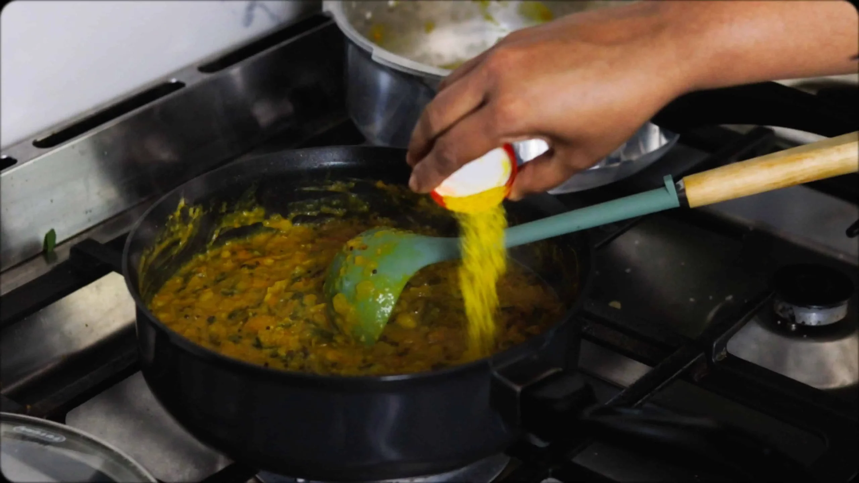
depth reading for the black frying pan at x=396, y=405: 78.8 cm
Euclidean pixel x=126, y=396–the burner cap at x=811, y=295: 43.8 cm
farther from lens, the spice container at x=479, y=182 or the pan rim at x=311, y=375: the spice container
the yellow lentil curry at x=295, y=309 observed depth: 95.2 cm
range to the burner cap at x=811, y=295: 97.6 cm
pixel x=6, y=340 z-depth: 95.5 cm
